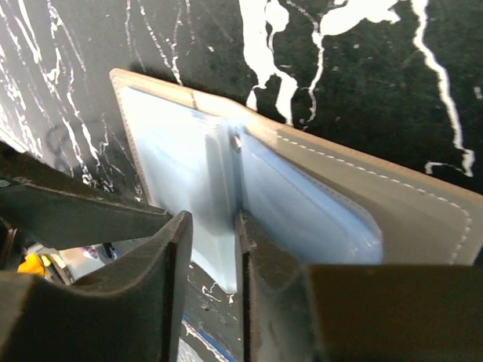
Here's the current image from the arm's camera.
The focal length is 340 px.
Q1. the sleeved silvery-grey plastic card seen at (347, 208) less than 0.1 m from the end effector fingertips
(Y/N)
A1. Y

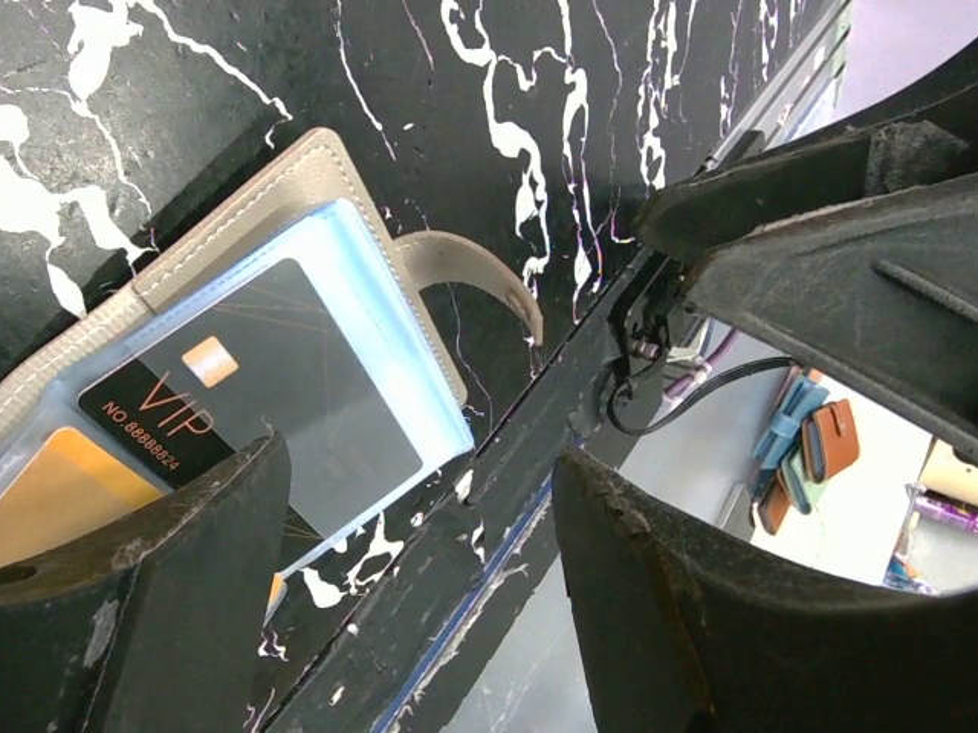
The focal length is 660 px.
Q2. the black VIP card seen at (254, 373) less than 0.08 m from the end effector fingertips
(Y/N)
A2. Y

